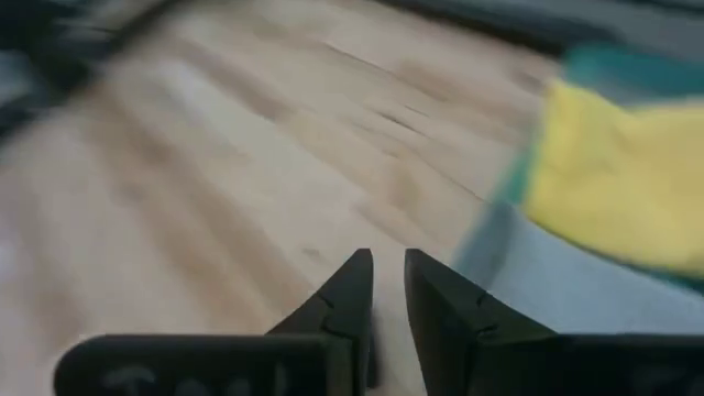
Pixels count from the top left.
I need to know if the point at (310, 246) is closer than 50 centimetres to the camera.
Yes.

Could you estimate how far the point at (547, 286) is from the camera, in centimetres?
21.5 centimetres.

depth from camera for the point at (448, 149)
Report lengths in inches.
12.4 inches.

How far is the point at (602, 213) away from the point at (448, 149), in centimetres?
13.4 centimetres.

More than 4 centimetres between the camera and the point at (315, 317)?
Yes.

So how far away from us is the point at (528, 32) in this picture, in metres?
0.346 metres.

